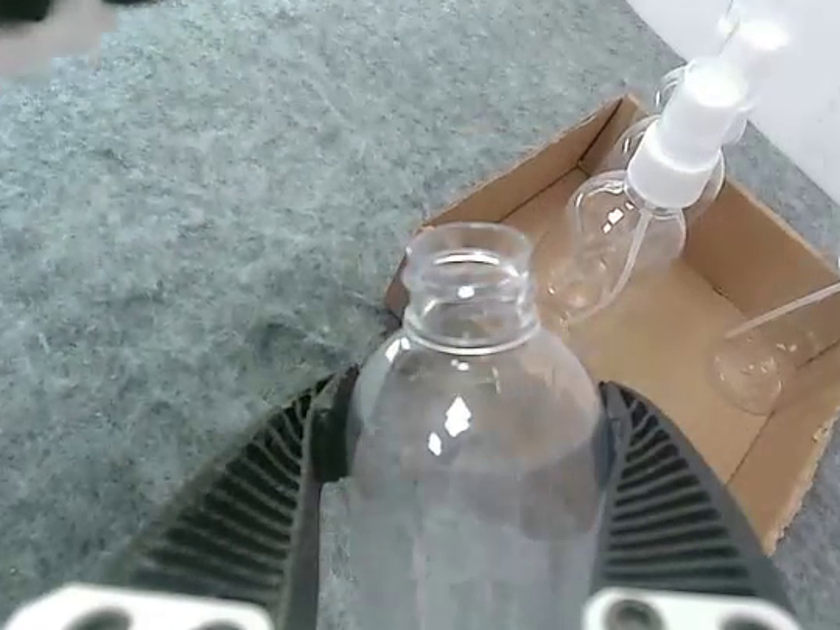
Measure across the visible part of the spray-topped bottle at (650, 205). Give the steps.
Physical size: about 3.7 cm
Opposite edges: (612, 171), (685, 236)
Apparent size = sqrt((685 - 612)^2 + (236 - 171)^2) = 98 px
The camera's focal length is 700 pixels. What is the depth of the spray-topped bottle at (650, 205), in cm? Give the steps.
Depth = focal length * physical size / apparent size = 700 * 3.7 / 98 = 26.4 cm
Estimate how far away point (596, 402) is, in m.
0.122
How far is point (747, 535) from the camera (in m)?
0.090
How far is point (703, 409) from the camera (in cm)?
34.7
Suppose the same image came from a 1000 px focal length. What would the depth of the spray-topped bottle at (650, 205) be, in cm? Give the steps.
Depth = focal length * physical size / apparent size = 1000 * 3.7 / 98 = 37.8 cm
